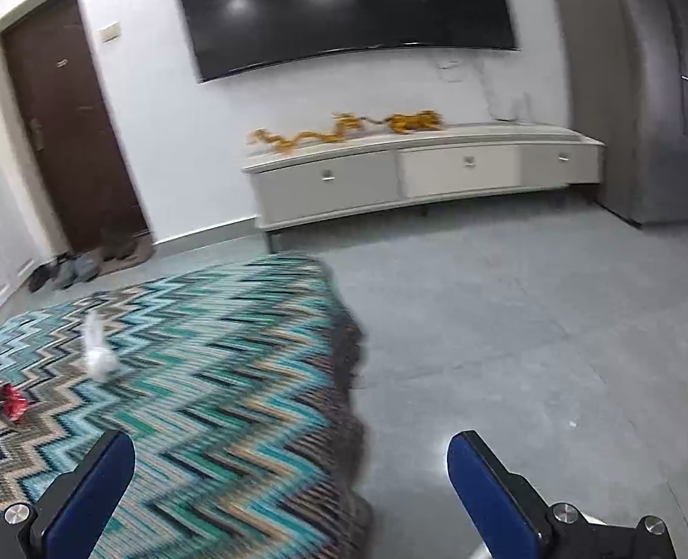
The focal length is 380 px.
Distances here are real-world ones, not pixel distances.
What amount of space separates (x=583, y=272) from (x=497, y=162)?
2.107 feet

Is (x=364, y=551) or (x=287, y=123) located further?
(x=287, y=123)

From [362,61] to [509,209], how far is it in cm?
100.9

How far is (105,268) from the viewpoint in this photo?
1.893 metres

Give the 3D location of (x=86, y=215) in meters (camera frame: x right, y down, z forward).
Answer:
(-1.800, -0.522, 2.189)

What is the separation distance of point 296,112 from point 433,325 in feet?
3.791

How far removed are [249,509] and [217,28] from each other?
1737mm

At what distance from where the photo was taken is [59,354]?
37.0 cm

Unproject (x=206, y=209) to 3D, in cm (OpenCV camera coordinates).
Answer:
(-68.0, -36.6, 178.6)

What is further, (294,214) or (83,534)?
(294,214)

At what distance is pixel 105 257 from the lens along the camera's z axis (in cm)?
201.0

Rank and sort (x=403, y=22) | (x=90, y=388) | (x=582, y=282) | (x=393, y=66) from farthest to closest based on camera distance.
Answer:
(x=393, y=66) → (x=403, y=22) → (x=582, y=282) → (x=90, y=388)

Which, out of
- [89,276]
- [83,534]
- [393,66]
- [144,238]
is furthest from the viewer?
[144,238]

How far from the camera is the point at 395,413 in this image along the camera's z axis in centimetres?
82.3

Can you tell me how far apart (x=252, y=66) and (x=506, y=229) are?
1.323 metres

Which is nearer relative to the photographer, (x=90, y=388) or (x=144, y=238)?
(x=90, y=388)

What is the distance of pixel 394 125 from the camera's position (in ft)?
5.242

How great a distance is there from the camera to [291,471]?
0.213 m

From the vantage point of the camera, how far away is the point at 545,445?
676mm

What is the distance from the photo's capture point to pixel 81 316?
1.467ft

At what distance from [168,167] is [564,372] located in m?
1.814

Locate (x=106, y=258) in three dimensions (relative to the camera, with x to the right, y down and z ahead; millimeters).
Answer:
(-1470, -173, 2015)

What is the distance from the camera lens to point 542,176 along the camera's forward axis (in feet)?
5.381
